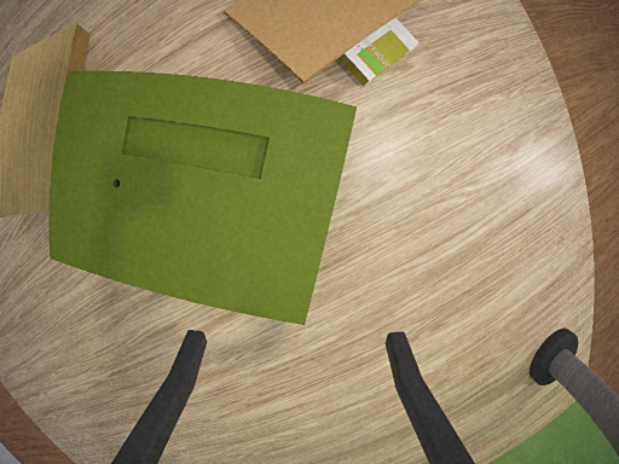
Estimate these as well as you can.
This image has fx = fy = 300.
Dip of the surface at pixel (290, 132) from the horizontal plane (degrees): 0°
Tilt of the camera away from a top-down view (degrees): 13°
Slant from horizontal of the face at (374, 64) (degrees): 0°
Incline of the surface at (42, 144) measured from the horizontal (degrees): 9°
